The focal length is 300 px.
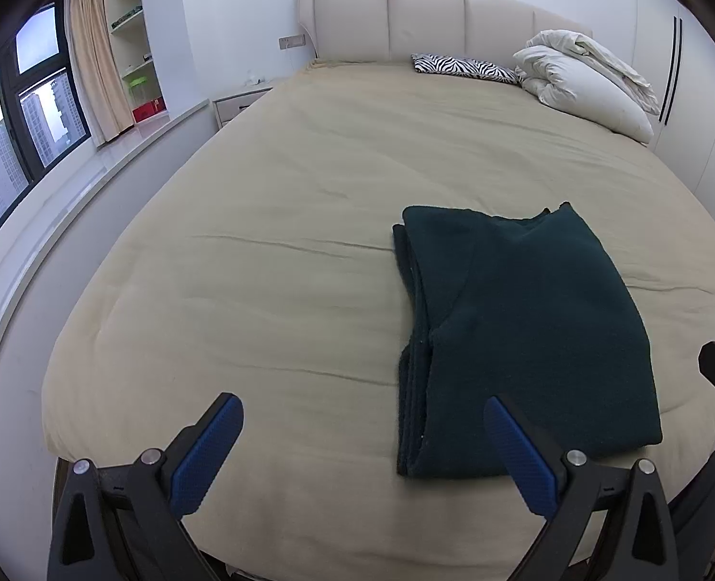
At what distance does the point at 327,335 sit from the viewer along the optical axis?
20.9 centimetres

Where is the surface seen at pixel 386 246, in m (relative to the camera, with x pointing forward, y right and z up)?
(0.269, 0.027, 0.040)

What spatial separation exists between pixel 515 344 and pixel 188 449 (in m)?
0.19

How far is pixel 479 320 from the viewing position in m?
0.19

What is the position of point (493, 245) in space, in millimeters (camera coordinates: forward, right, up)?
(234, 117, 40)

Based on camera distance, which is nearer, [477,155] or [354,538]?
[354,538]

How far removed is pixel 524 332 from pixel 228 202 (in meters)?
0.34

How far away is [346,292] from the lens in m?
0.23

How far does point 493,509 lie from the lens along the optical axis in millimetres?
123

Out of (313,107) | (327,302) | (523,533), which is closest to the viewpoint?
(523,533)

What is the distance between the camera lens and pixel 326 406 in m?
0.17

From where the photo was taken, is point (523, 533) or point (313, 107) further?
point (313, 107)

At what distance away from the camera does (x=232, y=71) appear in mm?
1418

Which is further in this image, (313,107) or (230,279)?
(313,107)

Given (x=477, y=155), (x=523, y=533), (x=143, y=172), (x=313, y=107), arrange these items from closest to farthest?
1. (x=523, y=533)
2. (x=477, y=155)
3. (x=313, y=107)
4. (x=143, y=172)

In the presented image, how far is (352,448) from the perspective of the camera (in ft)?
0.52

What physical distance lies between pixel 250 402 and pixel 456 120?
2.106 ft

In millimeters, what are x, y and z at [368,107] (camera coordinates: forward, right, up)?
(585, 25, 423)

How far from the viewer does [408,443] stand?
6.06 inches

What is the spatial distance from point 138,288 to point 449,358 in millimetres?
300

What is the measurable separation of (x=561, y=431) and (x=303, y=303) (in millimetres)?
208

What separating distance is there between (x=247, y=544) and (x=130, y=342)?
0.20 metres

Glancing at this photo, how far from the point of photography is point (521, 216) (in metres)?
0.31
